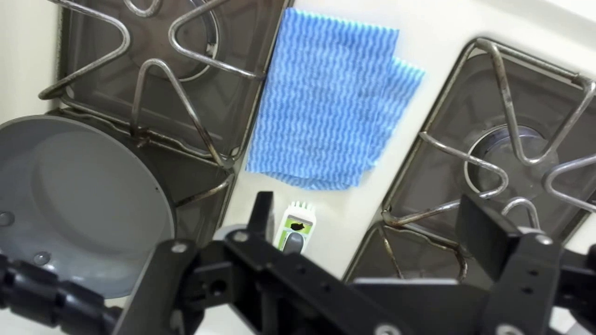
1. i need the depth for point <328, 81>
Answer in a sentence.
Point <328, 81> appears at a camera distance of 34.2 cm.
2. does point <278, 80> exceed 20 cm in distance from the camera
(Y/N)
Y.
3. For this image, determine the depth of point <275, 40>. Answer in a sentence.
As far as I can tell, point <275, 40> is 34.3 cm from the camera.
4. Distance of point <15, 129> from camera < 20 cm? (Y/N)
N.
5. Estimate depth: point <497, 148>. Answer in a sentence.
Seen from the camera, point <497, 148> lies at a depth of 35.8 cm.
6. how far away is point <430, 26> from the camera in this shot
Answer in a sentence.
Looking through the camera, point <430, 26> is about 32.6 cm away.
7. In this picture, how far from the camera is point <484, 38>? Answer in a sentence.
Point <484, 38> appears at a camera distance of 32.0 cm.
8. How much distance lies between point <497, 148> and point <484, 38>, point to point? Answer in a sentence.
In the real scene, point <497, 148> and point <484, 38> are separated by 11.3 cm, point to point.
